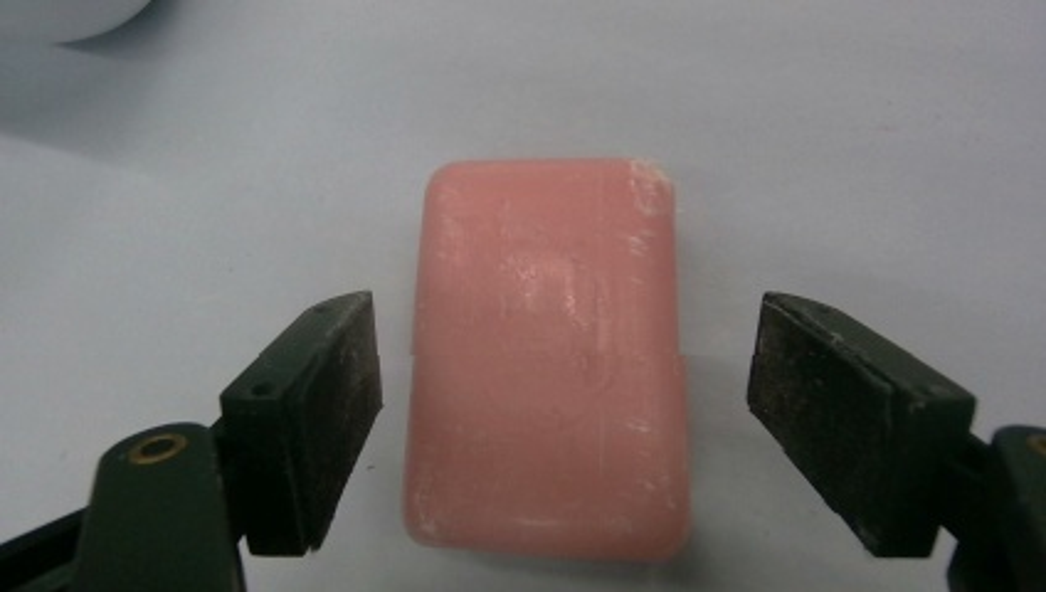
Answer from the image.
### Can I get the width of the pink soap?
4.9 centimeters

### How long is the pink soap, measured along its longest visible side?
7.3 centimeters

